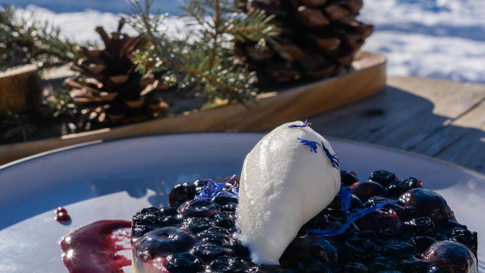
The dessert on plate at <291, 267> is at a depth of 210 mm.
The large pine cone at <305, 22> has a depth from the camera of 418 mm.
